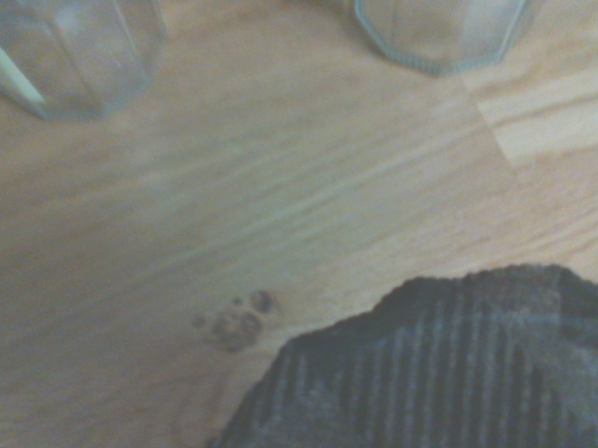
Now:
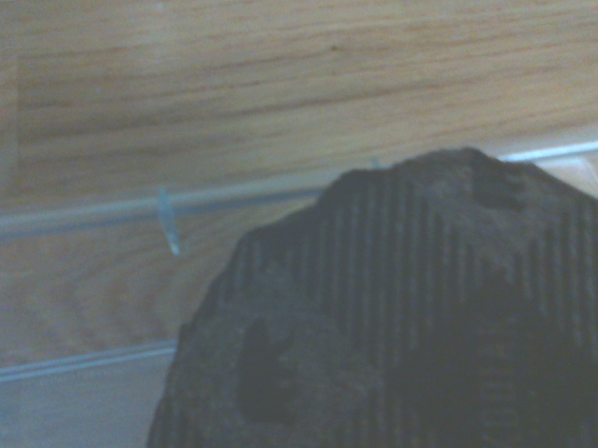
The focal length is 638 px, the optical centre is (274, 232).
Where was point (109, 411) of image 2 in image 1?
out of view
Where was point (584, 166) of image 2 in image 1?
out of view
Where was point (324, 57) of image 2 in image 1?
out of view
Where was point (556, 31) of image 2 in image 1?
out of view
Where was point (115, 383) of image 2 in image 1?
out of view
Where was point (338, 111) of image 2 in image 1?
out of view
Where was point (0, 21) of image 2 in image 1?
out of view
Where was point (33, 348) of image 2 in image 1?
out of view
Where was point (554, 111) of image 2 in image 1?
out of view
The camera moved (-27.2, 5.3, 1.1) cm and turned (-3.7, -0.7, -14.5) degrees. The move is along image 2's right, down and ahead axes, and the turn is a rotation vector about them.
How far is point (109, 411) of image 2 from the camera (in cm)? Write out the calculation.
In image 1: out of view, so can't triangulate
Estimated depth: about 17.5 cm
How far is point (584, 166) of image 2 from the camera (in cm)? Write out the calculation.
In image 1: out of view, so can't triangulate
Estimated depth: about 20.3 cm
